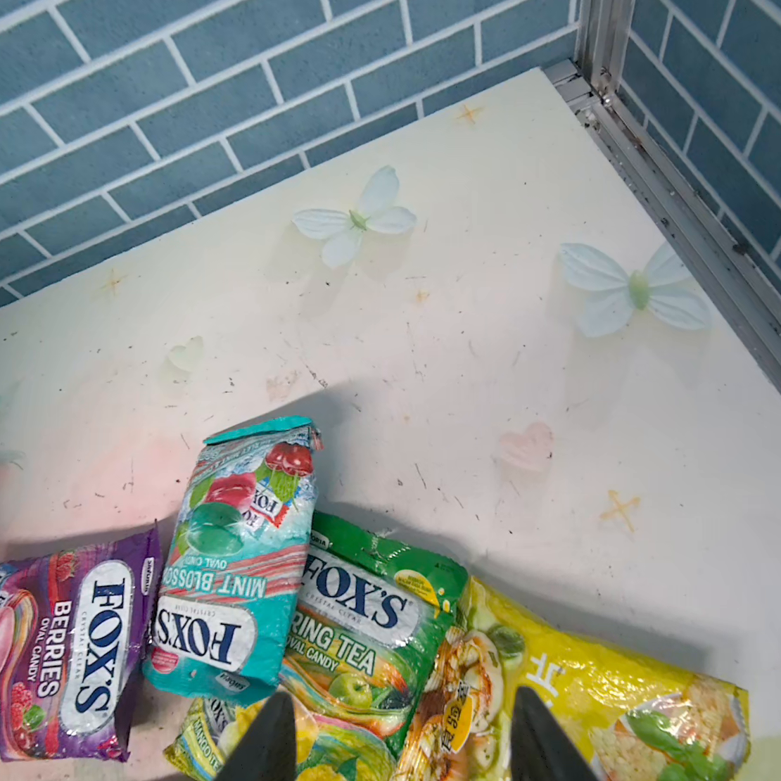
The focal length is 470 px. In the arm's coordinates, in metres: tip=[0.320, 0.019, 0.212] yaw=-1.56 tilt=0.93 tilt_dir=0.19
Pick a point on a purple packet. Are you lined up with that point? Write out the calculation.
Purple packet: pixel (51, 625)
Going straight down, the gripper lands at: (465, 694)
Gap right in the image ≈ -0.270 m
Gap up in the image ≈ 0.033 m
Image right, in the arm's axes = (cos(yaw), sin(yaw)) = (cos(-1.56), sin(-1.56)) = (0.011, -1.000)
Image up, in the arm's axes = (-sin(yaw), cos(yaw)) = (1.000, 0.011)
Move = gap right × image right + gap up × image up = -0.270 × (0.011, -1.000) + 0.033 × (1.000, 0.011) = (0.030, 0.270) m
New position = tip + move = (0.320, 0.019) + (0.030, 0.270) = (0.350, 0.289) m
Distance to move = √(0.030² + 0.270²) = 0.272 m
Lined up (within 0.02 m)? 0.272 ≥ 0.02, so no
